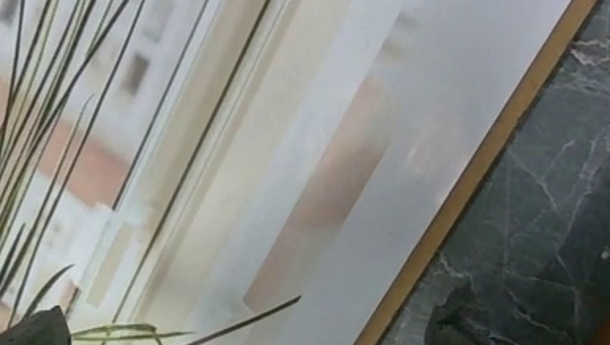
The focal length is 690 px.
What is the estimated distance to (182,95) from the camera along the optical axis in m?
0.169

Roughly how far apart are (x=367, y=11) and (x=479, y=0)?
23 millimetres

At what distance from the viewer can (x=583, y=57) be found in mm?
141

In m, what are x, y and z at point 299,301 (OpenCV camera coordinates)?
(-0.001, 0.031, 0.163)

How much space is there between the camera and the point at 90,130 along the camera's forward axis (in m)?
0.177

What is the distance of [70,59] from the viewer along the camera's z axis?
177 millimetres

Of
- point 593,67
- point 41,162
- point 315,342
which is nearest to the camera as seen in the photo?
point 593,67

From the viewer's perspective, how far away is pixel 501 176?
0.147 metres

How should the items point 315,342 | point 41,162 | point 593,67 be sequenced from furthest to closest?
point 41,162, point 315,342, point 593,67

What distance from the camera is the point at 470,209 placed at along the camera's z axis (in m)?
0.150

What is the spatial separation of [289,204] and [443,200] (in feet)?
0.116

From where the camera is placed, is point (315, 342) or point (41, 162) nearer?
point (315, 342)

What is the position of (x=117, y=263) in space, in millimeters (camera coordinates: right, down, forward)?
(-50, 24, 178)

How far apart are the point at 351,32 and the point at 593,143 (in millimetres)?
55

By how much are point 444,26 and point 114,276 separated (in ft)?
0.337

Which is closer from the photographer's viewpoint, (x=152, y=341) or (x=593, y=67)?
(x=593, y=67)

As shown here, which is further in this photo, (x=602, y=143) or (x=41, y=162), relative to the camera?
(x=41, y=162)

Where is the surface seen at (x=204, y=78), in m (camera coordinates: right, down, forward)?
(-0.024, -0.022, 0.167)

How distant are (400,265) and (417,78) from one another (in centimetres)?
4.1

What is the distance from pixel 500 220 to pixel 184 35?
8.5cm

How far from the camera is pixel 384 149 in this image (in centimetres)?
15.4

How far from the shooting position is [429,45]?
150 millimetres

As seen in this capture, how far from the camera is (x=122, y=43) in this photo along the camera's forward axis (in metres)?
0.173
